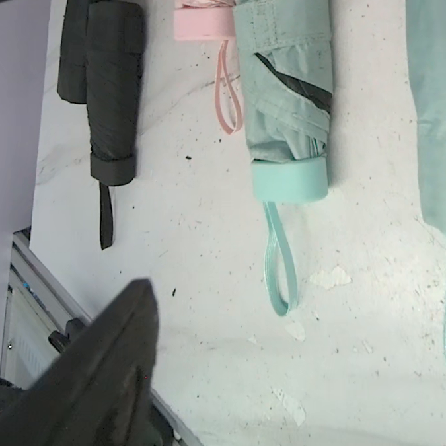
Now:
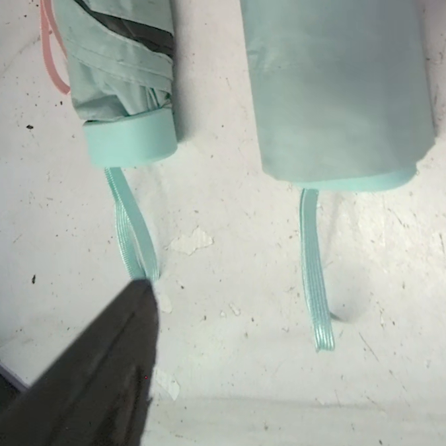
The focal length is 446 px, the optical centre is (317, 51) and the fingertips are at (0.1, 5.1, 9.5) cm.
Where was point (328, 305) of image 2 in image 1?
out of view
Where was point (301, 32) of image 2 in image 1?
out of view
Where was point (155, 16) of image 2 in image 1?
[322, 79]
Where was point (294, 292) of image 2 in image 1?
[429, 338]
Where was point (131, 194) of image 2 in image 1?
[282, 227]
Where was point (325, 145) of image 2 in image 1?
out of view
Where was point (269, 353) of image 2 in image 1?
[399, 394]
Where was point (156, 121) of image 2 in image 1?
[316, 167]
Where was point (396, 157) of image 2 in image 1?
out of view
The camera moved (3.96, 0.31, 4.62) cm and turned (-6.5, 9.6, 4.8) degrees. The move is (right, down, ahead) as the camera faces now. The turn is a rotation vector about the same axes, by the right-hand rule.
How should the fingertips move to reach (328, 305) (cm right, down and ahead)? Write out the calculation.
In image 1: out of view, so can't triangulate
Estimated depth ≈ 20.1 cm
Right of the camera ≈ 0.5 cm
Down from the camera ≈ 10.7 cm
Offset = (right, down, depth) - fingertips = (0.5, 10.7, 20.1) - (0.1, 5.1, 9.5) = (0.4, 5.6, 10.6) cm
Would the fingertips close on that exact spot? no
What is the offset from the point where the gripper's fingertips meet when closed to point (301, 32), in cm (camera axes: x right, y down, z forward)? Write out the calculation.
In image 1: out of view, so can't triangulate
Estimated depth ≈ 15.4 cm
Right of the camera = (x - centre x) * depth / focal length = (301 - 317) * 15.4 / 446 = -0.6 cm
Down from the camera = (y - centre y) * depth / focal length = (32 - 51) * 15.4 / 446 = -0.7 cm
Offset = (right, down, depth) - fingertips = (-0.6, -0.7, 15.4) - (0.1, 5.1, 9.5) = (-0.7, -5.8, 5.9) cm
Would the fingertips close on that exact spot? no
